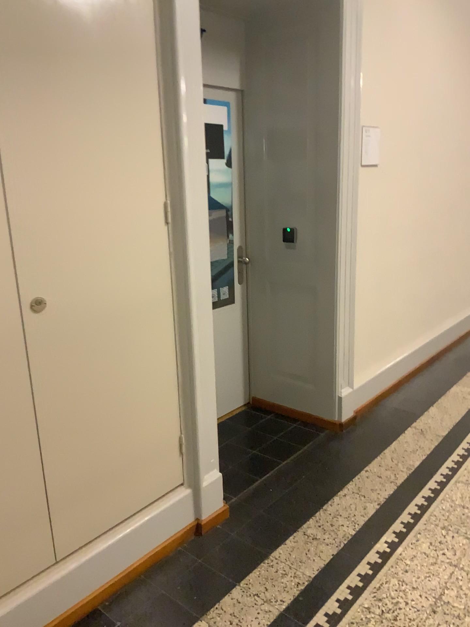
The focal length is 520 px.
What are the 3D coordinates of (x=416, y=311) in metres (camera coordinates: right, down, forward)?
(1.38, 0.03, 3.95)

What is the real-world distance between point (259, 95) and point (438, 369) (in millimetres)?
2433

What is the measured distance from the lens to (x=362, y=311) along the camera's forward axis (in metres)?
3.25

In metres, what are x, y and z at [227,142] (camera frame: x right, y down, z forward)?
(-0.04, -0.98, 3.12)

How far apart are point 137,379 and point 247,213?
5.17ft

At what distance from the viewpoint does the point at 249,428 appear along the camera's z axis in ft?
10.4

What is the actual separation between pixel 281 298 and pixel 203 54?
1436 millimetres

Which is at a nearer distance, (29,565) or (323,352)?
(29,565)

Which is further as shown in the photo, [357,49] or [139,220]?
[357,49]

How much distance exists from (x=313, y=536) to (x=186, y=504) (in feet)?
1.82

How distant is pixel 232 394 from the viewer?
11.2 ft

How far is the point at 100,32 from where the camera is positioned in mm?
1612

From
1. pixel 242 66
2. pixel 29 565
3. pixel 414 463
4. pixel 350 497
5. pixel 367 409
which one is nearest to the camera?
pixel 29 565

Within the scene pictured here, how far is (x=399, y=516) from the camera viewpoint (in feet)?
7.60

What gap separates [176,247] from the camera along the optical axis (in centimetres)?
198

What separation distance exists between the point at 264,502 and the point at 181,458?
0.53 metres

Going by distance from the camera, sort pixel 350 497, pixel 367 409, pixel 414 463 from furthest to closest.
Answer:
pixel 367 409 → pixel 414 463 → pixel 350 497

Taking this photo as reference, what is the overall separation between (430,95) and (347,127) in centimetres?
128

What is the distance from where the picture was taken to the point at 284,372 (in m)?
3.31

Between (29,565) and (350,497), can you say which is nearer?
(29,565)

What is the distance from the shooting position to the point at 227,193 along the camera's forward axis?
126 inches

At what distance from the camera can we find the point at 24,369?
5.19 ft

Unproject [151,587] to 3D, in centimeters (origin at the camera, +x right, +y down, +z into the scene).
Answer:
(-31, 105, 194)
